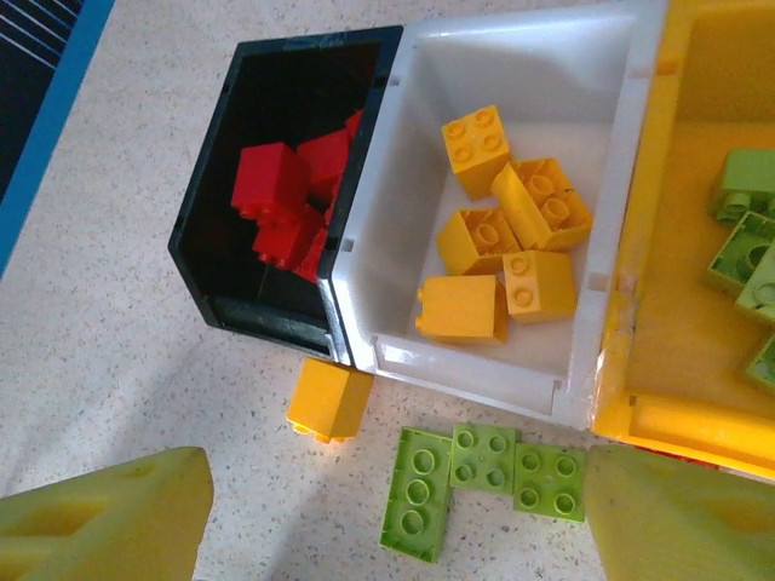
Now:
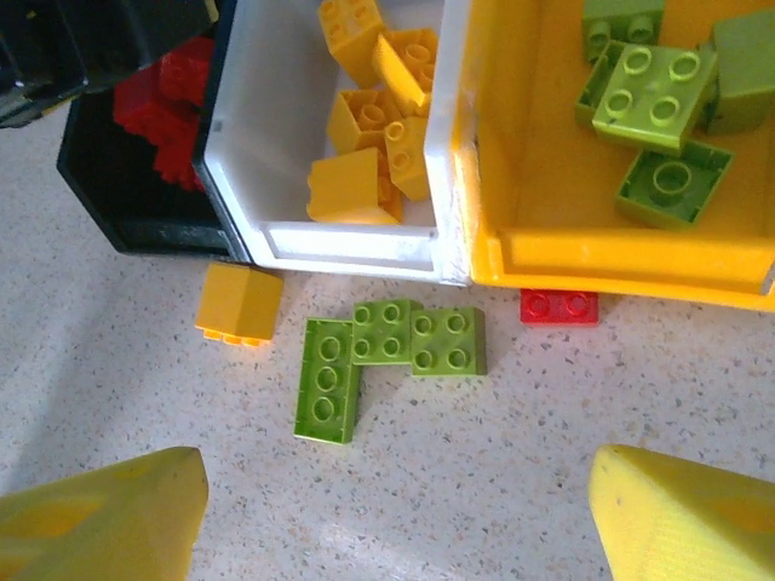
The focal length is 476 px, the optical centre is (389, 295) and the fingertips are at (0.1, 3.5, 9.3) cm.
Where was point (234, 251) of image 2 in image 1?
[336, 353]
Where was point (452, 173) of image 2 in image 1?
[599, 347]
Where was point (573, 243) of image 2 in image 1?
[709, 422]
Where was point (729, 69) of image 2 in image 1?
out of view
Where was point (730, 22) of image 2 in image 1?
out of view
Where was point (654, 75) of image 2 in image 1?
out of view
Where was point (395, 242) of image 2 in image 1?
[511, 379]
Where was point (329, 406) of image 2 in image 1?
[419, 521]
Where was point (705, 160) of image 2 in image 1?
out of view
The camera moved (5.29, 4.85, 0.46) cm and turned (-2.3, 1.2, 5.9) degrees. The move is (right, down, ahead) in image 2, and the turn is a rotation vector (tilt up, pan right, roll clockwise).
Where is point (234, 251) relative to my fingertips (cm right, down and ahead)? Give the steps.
Match in image 1: (336, 353)
Lens distortion: small
Corrected for the turn = (336, 353) rotated by (2.3, -1.2, -5.9) degrees = (331, 339)
Disparity in x = 331 - 234 = 97 px
Pixels from centre = 331 - 389 = -58 px
Depth = (focal length · move right - pixels from centre · move ahead) / disparity = (476 · 5.29 - (-58) · 0.46) / 97 = (2518.04 - (-26.68)) / 97 = 2544.72 / 97 = 26.2 cm
Right of the camera = (x - centre x) · depth / focal length = (234 - 389) · 26.2 / 476 = -8.5 cm
Down from the camera = (y - centre y) · depth / focal length = (251 - 295) · 26.2 / 476 = -2.4 cm
Offset = (right, down, depth) - fingertips = (-8.5, -2.4, 26.2) - (0.1, 3.5, 9.3) = (-8.6, -5.9, 16.9) cm
Would closing now pinch that exact spot? no
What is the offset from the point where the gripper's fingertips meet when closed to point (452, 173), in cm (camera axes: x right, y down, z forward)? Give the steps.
Match in image 1: (599, 347)
Lens distortion: small
Corrected for the turn = (599, 347) rotated by (2.3, -1.2, -5.9) degrees = (590, 306)
Disparity in x = 590 - 452 = 138 px
Pixels from centre = 590 - 389 = 201 px
Depth = (focal length · move right - pixels from centre · move ahead) / disparity = (476 · 5.29 - 201 · 0.46) / 138 = (2518.04 - 92.46) / 138 = 2425.58 / 138 = 17.6 cm
Right of the camera = (x - centre x) · depth / focal length = (452 - 389) · 17.6 / 476 = 2.3 cm
Down from the camera = (y - centre y) · depth / focal length = (173 - 295) · 17.6 / 476 = -4.5 cm
Offset = (right, down, depth) - fingertips = (2.3, -4.5, 17.6) - (0.1, 3.5, 9.3) = (2.2, -8.0, 8.3) cm
Would closing now pinch that exact spot? no
